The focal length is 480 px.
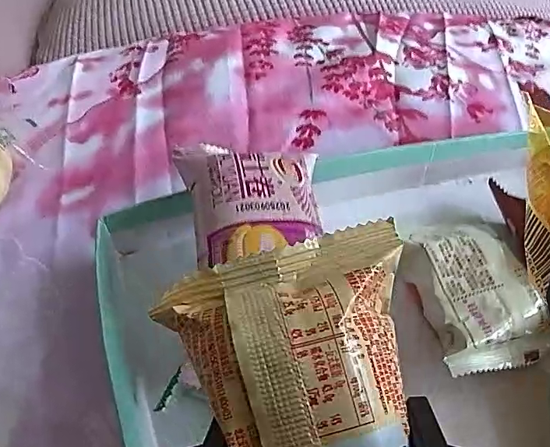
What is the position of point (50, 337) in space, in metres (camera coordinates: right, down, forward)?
(-0.106, 0.050, 0.202)

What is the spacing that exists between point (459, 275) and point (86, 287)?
0.173 meters

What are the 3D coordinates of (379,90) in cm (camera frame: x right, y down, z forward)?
(6.7, -8.9, 30.5)

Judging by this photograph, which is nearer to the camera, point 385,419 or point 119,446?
point 385,419

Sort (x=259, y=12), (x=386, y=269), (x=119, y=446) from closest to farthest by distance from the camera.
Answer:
(x=386, y=269)
(x=119, y=446)
(x=259, y=12)

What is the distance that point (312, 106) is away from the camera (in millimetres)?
289

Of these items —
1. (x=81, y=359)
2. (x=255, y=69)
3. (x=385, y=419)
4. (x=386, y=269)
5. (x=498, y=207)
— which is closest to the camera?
(x=385, y=419)

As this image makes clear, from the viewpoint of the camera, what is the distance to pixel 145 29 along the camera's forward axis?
0.377m

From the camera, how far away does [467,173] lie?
255 mm

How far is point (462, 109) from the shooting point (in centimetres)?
29.8

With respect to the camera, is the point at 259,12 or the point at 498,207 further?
the point at 259,12

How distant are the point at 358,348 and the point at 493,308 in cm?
11.6

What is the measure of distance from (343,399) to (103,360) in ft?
0.461

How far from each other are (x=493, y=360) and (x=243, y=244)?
111 mm

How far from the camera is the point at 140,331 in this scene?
200mm

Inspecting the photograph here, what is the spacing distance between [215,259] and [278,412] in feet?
0.241

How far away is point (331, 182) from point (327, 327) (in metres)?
0.145

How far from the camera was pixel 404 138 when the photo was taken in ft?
0.912

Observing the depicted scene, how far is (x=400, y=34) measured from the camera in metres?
0.349

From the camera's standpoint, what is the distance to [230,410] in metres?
0.094

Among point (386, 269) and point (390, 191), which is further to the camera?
point (390, 191)

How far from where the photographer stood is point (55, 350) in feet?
0.649

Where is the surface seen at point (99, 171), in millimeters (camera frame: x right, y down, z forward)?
(-100, -31, 261)
